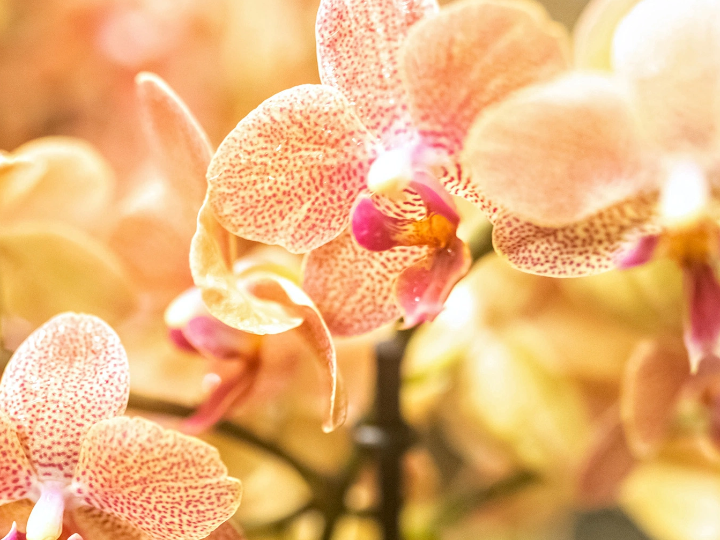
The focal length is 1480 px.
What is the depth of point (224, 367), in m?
0.296
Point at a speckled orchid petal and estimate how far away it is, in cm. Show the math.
Location: (559, 150)
Edge pixels: (466, 165), (641, 138)
Size in the image = √((641 - 466)² + (165 - 138)²) = 177 px
Real size ≈ 2.8 cm
Distance = focal length · real size / size in the image = 1480 · 2.8 / 177 = 23.4 cm
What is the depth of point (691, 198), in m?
0.238
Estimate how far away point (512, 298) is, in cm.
33.6
